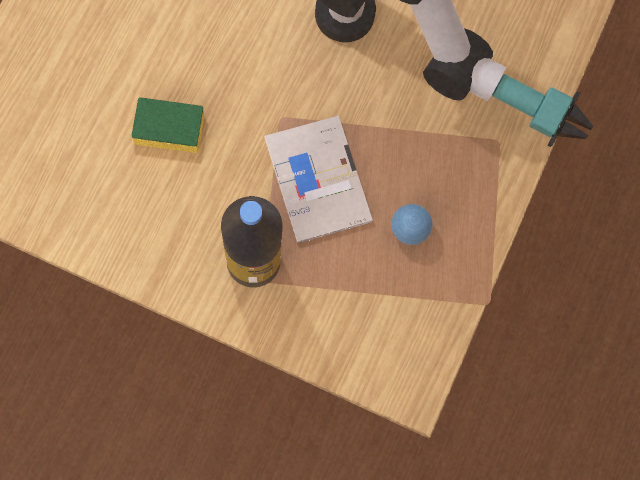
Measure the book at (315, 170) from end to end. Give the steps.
Physical span ≈ 18.9 cm
Edges: (302, 126), (335, 232)
Apparent span = √((335 − 302)² + (232 − 126)²) = 111 px
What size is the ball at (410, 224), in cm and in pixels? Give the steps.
Physical span ≈ 6.4 cm
Edges: (397, 238), (426, 210)
Apparent span = √((426 − 397)² + (238 − 210)²) = 40 px
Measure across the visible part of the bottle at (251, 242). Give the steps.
Physical span ≈ 8.2 cm
Edges: (223, 242), (281, 242)
Apparent span = 281 − 223 = 58 px
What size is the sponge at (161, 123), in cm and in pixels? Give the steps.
Physical span ≈ 11.1 cm
Edges: (134, 120), (201, 129)
Apparent span = √((201 − 134)² + (129 − 120)²) = 68 px
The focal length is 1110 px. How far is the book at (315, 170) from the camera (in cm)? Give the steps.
Distance from the camera = focal length × physical span / apparent span = 1110 × 18.9 / 111 = 189.0 cm
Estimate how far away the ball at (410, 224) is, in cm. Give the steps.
Distance from the camera = focal length × physical span / apparent span = 1110 × 6.4 / 40 = 177.6 cm
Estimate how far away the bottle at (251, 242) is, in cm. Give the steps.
Distance from the camera = focal length × physical span / apparent span = 1110 × 8.2 / 58 = 156.9 cm
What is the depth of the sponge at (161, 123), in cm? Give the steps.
Distance from the camera = focal length × physical span / apparent span = 1110 × 11.1 / 68 = 181.2 cm
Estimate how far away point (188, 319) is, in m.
1.79
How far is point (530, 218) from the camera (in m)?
2.52
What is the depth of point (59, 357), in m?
2.40
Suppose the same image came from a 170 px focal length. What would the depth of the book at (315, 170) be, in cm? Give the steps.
Distance from the camera = focal length × physical span / apparent span = 170 × 18.9 / 111 = 28.9 cm
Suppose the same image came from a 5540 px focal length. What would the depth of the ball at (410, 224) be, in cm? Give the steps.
Distance from the camera = focal length × physical span / apparent span = 5540 × 6.4 / 40 = 886.4 cm
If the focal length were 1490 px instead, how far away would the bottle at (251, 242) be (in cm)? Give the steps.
Distance from the camera = focal length × physical span / apparent span = 1490 × 8.2 / 58 = 210.7 cm
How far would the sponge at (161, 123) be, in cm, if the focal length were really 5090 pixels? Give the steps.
Distance from the camera = focal length × physical span / apparent span = 5090 × 11.1 / 68 = 830.9 cm
